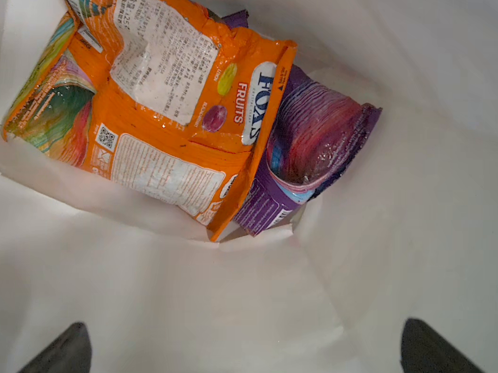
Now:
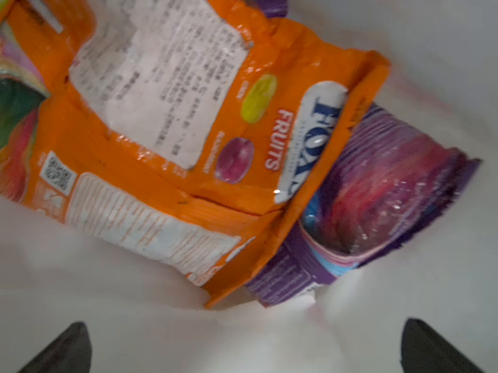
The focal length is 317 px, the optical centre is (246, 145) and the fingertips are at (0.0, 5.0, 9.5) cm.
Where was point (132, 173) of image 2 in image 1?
[151, 130]
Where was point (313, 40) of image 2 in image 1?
[256, 37]
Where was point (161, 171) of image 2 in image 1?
[168, 126]
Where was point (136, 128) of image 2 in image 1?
[151, 102]
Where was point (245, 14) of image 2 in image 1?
[214, 27]
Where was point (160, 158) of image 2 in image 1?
[167, 119]
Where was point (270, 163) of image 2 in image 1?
[237, 119]
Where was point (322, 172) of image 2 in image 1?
[270, 120]
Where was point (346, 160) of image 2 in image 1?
[294, 119]
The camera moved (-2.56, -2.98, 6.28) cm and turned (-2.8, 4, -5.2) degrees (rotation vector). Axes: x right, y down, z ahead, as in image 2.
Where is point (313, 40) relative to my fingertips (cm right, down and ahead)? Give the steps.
Same point in image 1: (256, 37)
Lens distortion: small
With the camera's turn undone = (256, 37) rotated by (2.8, -4, 5.2) degrees = (244, 20)
Disparity in x = 244 − 313 = -69 px
Pixels from centre = 244 − 246 = -2 px
Depth = (focal length × move right − pixels from centre × move ahead) / disparity = (317 × (-2.56) − (-2) × 6.28) / (-69) = (-811.52 − (-12.56)) / (-69) = -798.96 / (-69) = 11.6 cm
Right of the camera ≈ 2.5 cm
Down from the camera ≈ -3.6 cm
From the fingertips = (right, down, depth) − fingertips = (2.5, -3.6, 11.6) − (0.0, 5.0, 9.5) = (2.5, -8.6, 2.1) cm
Between the fingers? no
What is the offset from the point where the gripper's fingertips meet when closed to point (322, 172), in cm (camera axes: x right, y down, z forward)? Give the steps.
Same point in image 1: (270, 120)
Lens distortion: small
With the camera's turn undone = (270, 120) rotated by (2.8, -4, 5.2) degrees = (251, 106)
Disparity in x = 251 − 322 = -71 px
Pixels from centre = 251 − 246 = 5 px
Depth = (focal length × move right − pixels from centre × move ahead) / disparity = (317 × (-2.56) − 5 × 6.28) / (-71) = (-811.52 − 31.4) / (-71) = -842.92 / (-71) = 11.9 cm
Right of the camera = (x − centre x) × depth / focal length = (322 − 246) × 11.9 / 317 = 2.9 cm
Down from the camera = (y − centre y) × depth / focal length = (172 − 145) × 11.9 / 317 = 1.0 cm
From the fingertips = (right, down, depth) − fingertips = (2.9, 1.0, 11.9) − (0.0, 5.0, 9.5) = (2.9, -4.0, 2.4) cm
Between the fingers? no
